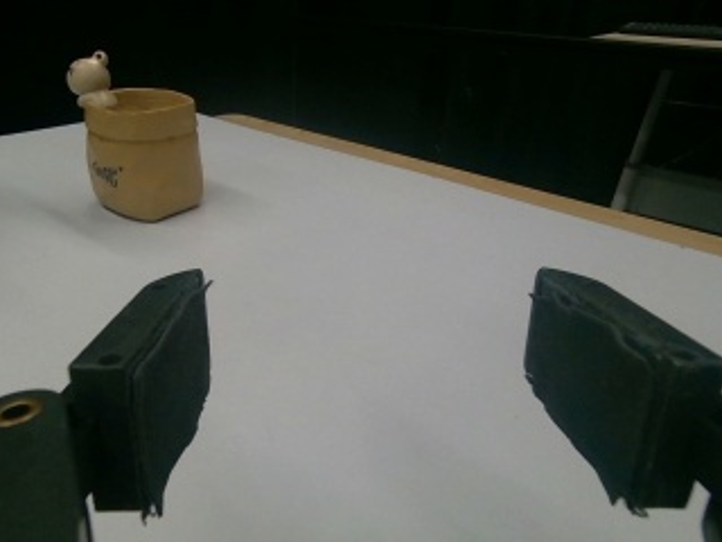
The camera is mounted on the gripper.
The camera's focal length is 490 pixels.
Determine whether the cup located at (145, 159) or point (59, 287) is closer to the camera. Answer: point (59, 287)
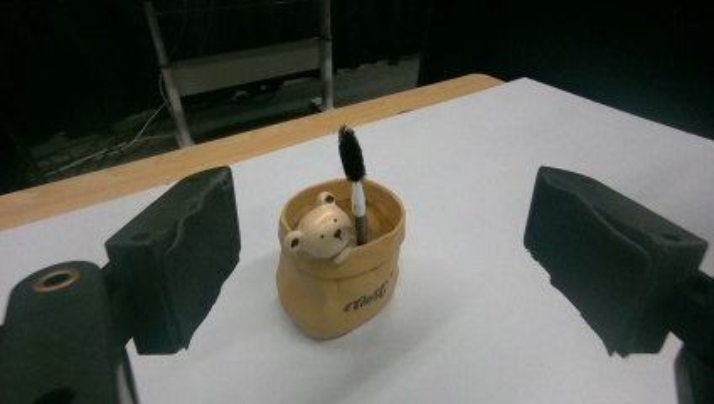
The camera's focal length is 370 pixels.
Determine whether point (113, 189) or the small tan pot located at (342, 260) is closer to the camera. Answer: small tan pot located at (342, 260)
